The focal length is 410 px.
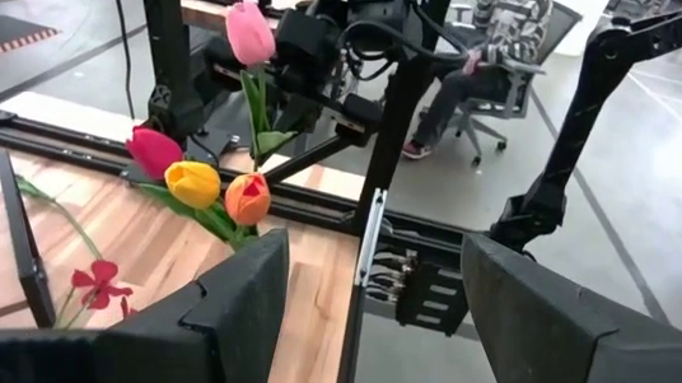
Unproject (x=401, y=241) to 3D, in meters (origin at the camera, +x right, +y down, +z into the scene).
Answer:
(0.105, 0.086, 0.719)

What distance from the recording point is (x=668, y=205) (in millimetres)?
2902

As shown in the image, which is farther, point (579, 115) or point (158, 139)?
point (579, 115)

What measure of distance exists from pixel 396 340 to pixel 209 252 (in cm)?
118.9

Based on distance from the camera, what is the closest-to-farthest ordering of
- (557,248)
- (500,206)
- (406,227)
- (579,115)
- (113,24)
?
(579,115)
(406,227)
(557,248)
(500,206)
(113,24)

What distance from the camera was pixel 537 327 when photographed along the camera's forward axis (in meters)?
0.072

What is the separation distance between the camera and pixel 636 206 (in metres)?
2.802

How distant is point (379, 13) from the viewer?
0.407 metres

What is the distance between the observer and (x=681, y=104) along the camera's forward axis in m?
4.794

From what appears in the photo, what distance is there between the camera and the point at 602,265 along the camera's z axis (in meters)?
2.231

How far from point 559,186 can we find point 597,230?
224.0 centimetres

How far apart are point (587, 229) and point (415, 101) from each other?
2.405 meters

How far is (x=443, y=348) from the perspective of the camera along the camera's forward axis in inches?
64.48

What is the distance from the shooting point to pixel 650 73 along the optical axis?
5.258 metres

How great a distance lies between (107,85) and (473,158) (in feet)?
8.580

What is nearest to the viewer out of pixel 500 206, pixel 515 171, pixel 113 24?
pixel 500 206

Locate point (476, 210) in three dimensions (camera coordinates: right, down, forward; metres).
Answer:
(0.798, 0.112, 2.422)

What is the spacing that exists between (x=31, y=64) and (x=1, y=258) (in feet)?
10.518

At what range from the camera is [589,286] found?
6.835 feet

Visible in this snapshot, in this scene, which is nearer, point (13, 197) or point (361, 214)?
point (13, 197)

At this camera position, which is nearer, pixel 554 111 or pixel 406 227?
pixel 406 227

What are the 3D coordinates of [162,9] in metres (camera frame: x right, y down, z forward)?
(-0.245, -0.249, 0.556)

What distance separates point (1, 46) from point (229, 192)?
3.652 m
